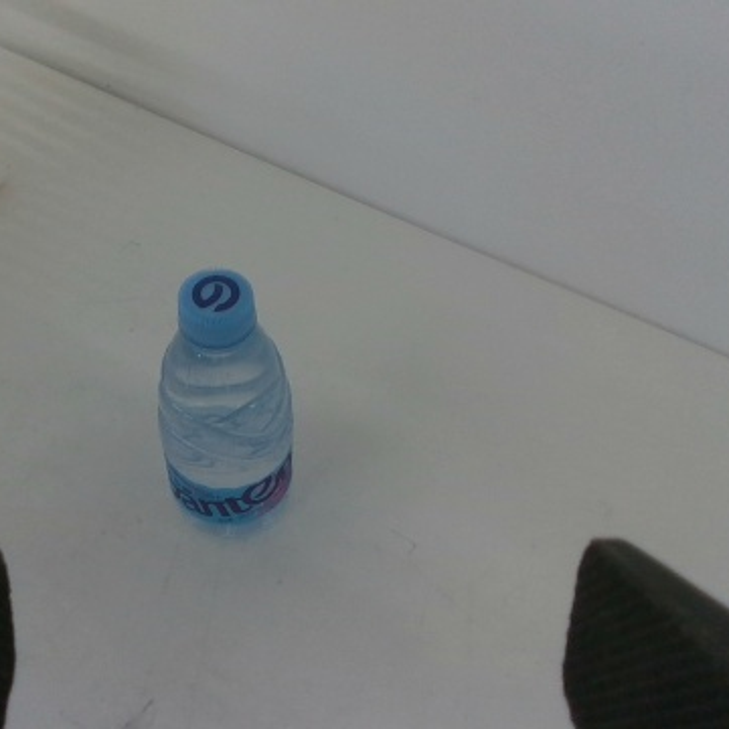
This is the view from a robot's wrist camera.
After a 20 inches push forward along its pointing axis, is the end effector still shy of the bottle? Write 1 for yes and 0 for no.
0

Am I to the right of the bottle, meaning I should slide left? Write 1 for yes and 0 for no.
1

